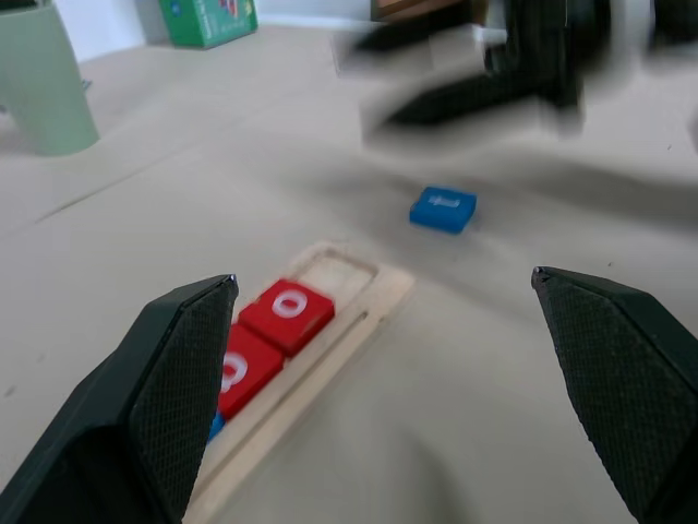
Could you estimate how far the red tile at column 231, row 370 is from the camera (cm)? 15.6 cm from the camera.
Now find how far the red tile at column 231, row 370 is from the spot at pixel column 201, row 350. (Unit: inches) I'd say 3.2 in.
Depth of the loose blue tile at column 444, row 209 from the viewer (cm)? About 23.2 cm from the camera.
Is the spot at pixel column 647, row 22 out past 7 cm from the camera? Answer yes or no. yes
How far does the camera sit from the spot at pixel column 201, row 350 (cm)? 8.0 cm or so.
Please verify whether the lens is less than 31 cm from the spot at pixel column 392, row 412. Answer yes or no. yes
